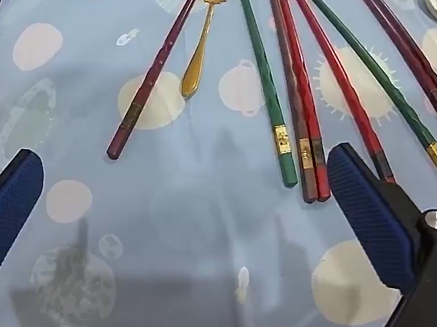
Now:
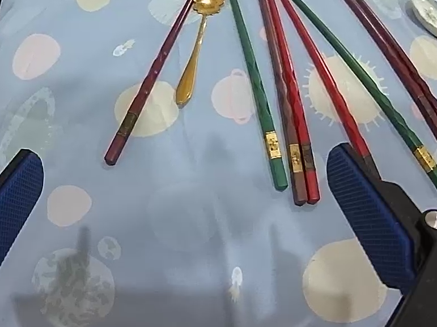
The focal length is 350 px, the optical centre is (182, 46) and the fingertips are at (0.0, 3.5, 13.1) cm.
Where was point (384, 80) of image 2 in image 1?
[396, 73]
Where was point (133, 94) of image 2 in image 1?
[137, 85]
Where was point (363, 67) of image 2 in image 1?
[374, 59]
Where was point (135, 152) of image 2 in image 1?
[139, 146]
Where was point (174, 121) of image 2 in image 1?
[180, 114]
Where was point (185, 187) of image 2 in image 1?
[190, 183]
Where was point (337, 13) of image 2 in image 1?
[348, 3]
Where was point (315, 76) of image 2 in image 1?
[326, 67]
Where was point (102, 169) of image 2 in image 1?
[104, 163]
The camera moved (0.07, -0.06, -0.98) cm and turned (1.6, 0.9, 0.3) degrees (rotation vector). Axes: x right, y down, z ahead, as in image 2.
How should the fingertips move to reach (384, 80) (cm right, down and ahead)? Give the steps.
Same point in image 1: (396, 73)
Lens distortion: too large to triangulate
Depth by eye ~ 23.7 cm
Right of the camera ~ 15.7 cm
Down from the camera ~ 2.7 cm
From the fingertips = (right, down, depth) - fingertips = (15.7, 2.7, 23.7) - (0.0, 3.5, 13.1) = (15.7, -0.8, 10.6) cm
Between the fingers? no
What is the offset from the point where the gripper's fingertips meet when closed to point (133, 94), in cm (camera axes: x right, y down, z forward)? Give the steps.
Same point in image 1: (137, 85)
Lens distortion: small
With the camera's turn undone = (137, 85) rotated by (-1.6, -0.9, -0.3) degrees = (131, 95)
Parallax in x = 131 - 133 = -2 px, too small to triangulate
Depth by eye ~ 25.2 cm
Right of the camera = (x - centre x) * depth / focal length = (133 - 182) * 25.2 / 350 = -3.5 cm
Down from the camera = (y - centre y) * depth / focal length = (94 - 46) * 25.2 / 350 = 3.5 cm
From the fingertips = (right, down, depth) - fingertips = (-3.5, 3.5, 25.2) - (0.0, 3.5, 13.1) = (-3.5, 0.0, 12.1) cm
Between the fingers? no
